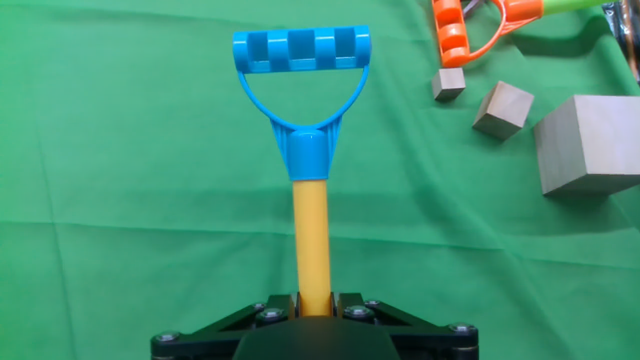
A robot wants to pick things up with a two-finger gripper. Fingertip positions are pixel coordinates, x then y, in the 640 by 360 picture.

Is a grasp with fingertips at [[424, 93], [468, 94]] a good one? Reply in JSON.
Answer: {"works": true}

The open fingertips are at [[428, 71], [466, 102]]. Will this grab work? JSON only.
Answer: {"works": true}

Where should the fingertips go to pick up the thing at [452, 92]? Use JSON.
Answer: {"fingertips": [[421, 87], [470, 86]]}

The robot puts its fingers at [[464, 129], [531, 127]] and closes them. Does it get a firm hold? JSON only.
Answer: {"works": false, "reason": "blocked"}

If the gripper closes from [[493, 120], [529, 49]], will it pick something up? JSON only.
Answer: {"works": false, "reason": "finger_hits_object"}

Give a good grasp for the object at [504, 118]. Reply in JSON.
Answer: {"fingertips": [[472, 151], [510, 77]]}

